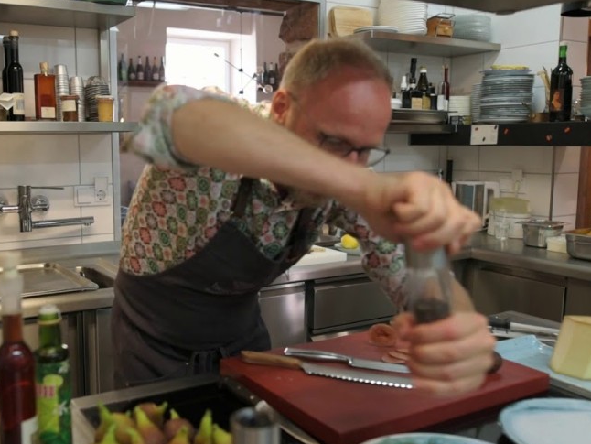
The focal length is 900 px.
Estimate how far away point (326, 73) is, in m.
1.801
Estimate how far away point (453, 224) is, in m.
1.304
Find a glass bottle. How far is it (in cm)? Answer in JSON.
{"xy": [53, 391], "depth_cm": 144.1}
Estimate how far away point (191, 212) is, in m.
1.942
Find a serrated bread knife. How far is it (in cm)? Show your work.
Location: (325, 369)
Edge pixels: (241, 354), (411, 385)
Span in pixels = sqrt((411 - 241)**2 + (385 - 354)**2) = 173 px
True span ~ 35.0 cm
Depth = focal length * true span / span in pixels = 900 * 35.0 / 173 = 182.1 cm
